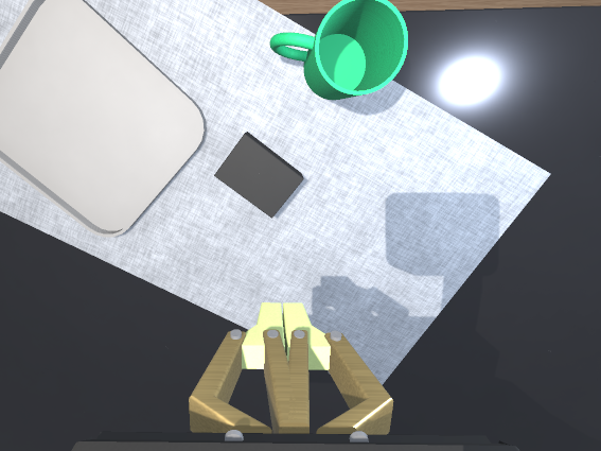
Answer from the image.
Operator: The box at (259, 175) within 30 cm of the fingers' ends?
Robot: Yes.
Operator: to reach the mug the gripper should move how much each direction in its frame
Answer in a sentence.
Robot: I'd say 8.3 cm right, 17.0 cm up and 22.4 cm forward.
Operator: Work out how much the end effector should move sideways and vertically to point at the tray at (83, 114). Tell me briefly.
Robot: 21.9 cm left and 10.2 cm up, then it's aligned.
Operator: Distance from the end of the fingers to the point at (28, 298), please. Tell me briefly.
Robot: 44.6 cm.
